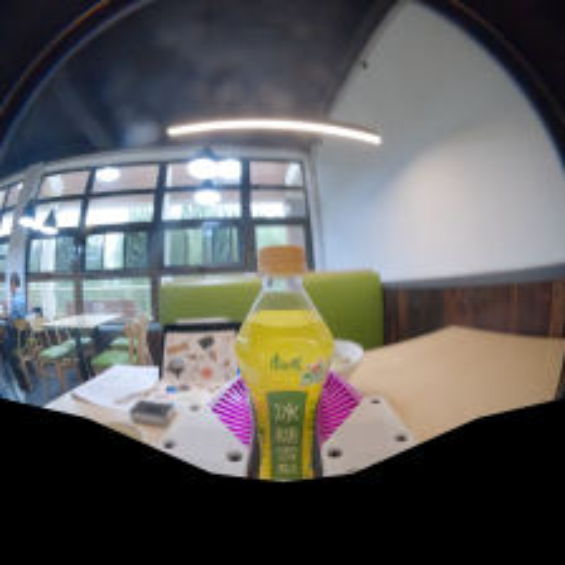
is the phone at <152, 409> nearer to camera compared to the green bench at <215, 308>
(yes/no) Yes.
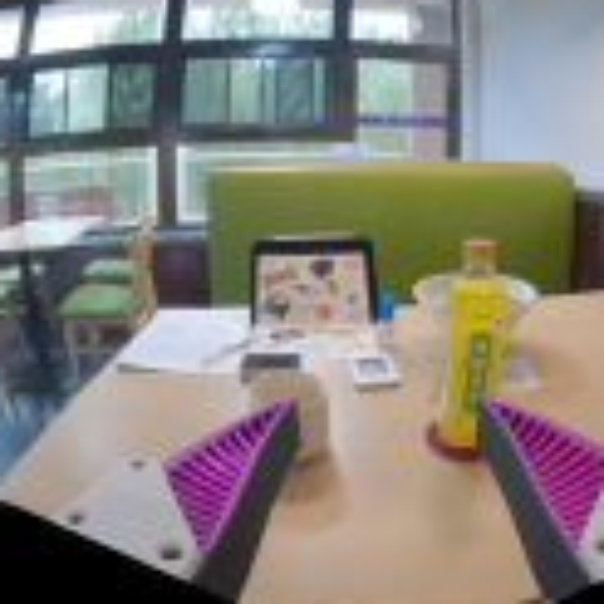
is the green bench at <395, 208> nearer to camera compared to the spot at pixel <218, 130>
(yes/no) Yes.
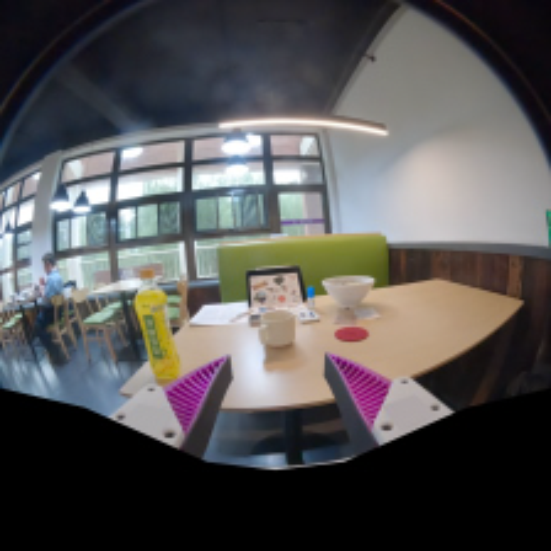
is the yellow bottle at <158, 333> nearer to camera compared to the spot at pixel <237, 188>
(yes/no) Yes.
